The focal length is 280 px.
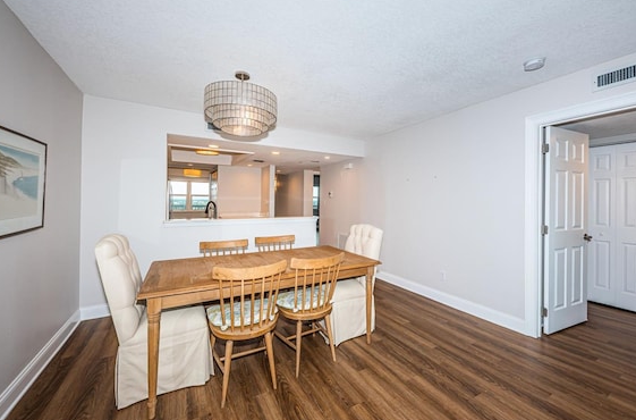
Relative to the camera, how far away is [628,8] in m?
1.57

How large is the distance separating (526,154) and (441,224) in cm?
131

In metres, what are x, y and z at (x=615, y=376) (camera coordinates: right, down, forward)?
(2.33, 1.30, 2.07)

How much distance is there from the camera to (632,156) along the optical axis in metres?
3.32

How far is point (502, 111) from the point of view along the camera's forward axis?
293 cm

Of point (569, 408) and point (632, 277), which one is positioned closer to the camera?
point (569, 408)

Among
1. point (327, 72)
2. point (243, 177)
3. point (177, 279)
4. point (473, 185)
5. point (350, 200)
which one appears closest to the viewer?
point (177, 279)

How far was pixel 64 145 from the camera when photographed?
271 cm

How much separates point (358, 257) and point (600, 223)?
358cm

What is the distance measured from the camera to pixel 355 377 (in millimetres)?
2153

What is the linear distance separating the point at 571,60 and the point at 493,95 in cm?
79

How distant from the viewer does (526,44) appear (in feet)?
6.47

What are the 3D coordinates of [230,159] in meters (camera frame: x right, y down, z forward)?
(-2.09, -1.23, 6.78)

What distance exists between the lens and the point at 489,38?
1.91 m

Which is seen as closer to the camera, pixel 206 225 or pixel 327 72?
pixel 327 72

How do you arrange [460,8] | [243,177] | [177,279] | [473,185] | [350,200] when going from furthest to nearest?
[243,177]
[350,200]
[473,185]
[177,279]
[460,8]

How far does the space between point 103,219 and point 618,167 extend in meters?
6.49

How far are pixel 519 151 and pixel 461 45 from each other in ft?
4.70

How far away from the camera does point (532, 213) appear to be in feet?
8.87

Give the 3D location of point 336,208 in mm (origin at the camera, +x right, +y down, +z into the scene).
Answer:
(431, -47, 6225)

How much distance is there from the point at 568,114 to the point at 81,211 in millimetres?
5059

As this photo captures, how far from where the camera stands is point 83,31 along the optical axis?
201cm

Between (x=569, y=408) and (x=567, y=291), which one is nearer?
(x=569, y=408)
